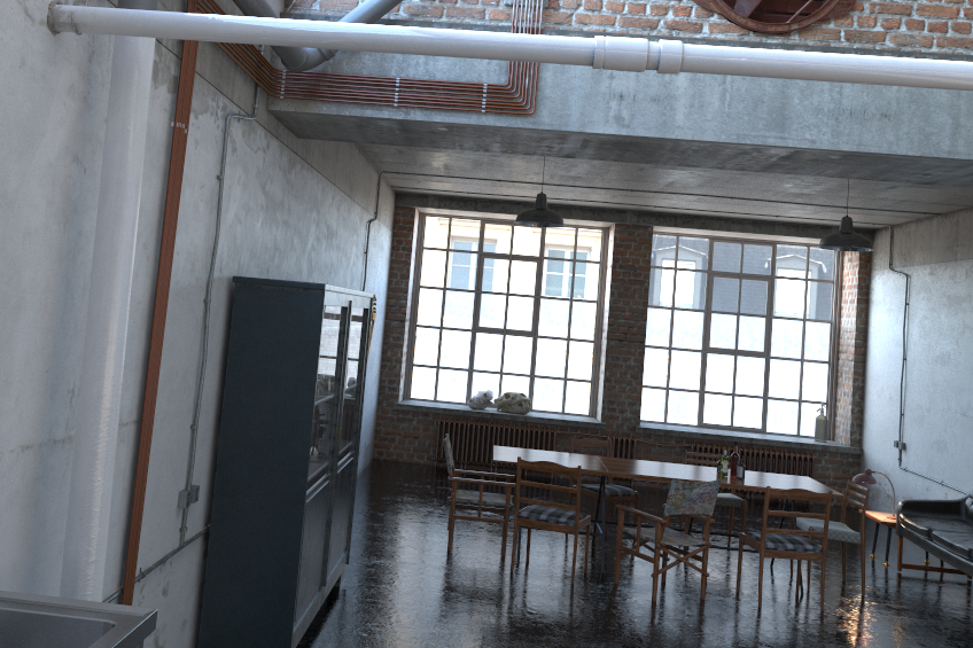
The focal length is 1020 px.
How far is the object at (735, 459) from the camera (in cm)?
961.8
